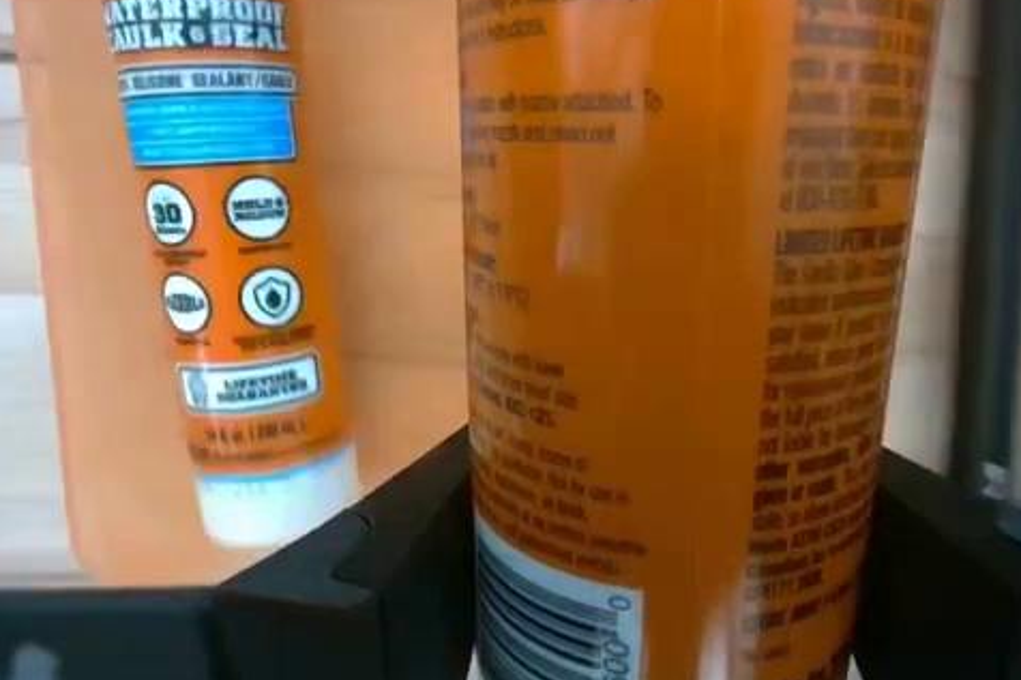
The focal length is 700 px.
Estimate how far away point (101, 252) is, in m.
0.236
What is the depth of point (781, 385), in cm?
6.5
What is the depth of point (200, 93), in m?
0.175
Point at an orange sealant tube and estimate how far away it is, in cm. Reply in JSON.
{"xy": [698, 63], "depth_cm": 5.9}
